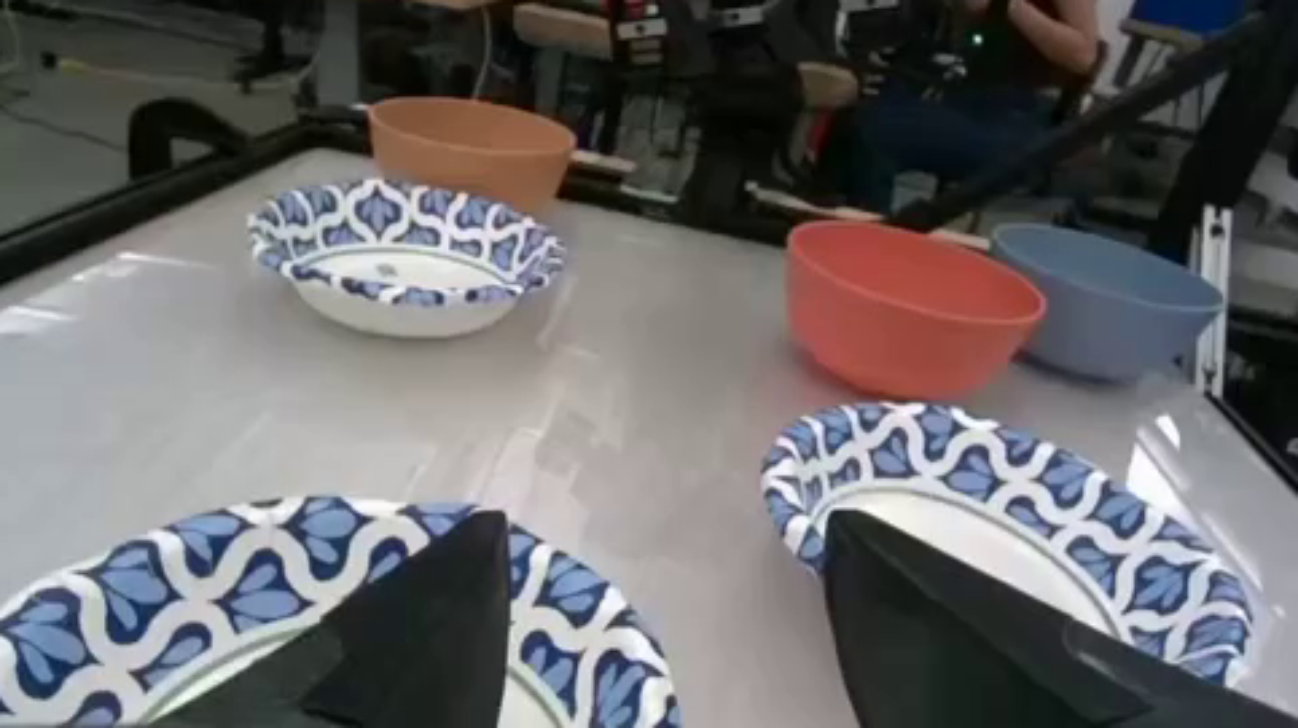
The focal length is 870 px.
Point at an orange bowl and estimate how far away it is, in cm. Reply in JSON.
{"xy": [915, 315], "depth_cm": 49.6}
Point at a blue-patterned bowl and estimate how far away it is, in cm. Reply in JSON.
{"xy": [992, 492], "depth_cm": 45.7}
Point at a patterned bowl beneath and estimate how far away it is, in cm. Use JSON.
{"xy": [127, 632], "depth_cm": 26.5}
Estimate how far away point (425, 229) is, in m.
0.655
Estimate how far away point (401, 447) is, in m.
0.422
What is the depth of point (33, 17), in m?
4.587
